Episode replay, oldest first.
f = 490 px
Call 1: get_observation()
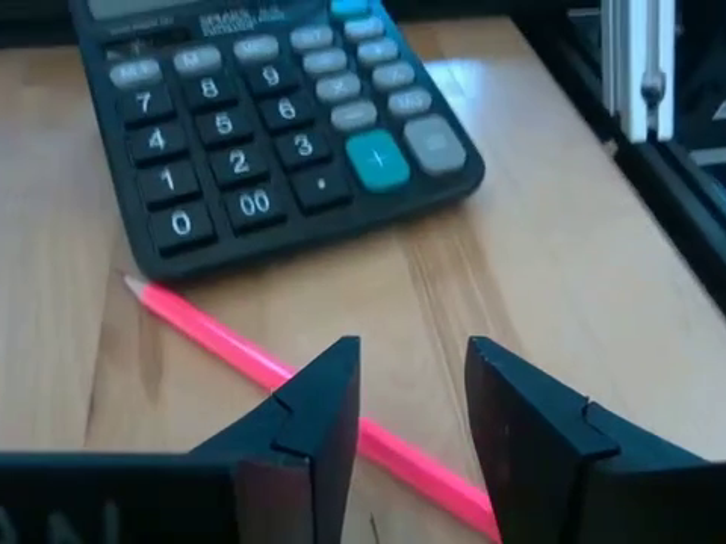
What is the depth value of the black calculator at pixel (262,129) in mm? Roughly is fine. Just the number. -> 167
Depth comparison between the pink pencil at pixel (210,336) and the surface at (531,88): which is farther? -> surface at (531,88)
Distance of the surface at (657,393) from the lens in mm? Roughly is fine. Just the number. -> 133
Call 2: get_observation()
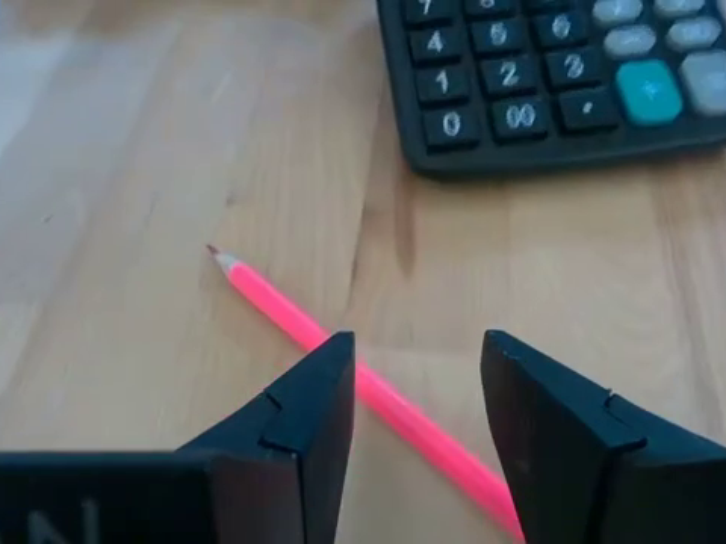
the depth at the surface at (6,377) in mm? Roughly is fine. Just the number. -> 141
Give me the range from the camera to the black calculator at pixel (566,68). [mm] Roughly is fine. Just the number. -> 160
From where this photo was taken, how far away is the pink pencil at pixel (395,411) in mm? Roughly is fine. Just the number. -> 127
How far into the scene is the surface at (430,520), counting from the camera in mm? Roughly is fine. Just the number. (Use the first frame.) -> 113
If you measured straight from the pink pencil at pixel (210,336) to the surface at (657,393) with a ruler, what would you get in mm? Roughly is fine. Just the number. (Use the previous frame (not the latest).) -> 125
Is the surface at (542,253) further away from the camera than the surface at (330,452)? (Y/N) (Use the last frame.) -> Y
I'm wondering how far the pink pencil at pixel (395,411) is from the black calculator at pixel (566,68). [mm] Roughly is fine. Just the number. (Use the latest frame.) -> 123
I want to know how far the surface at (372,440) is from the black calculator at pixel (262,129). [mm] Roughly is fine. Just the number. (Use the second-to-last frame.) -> 108
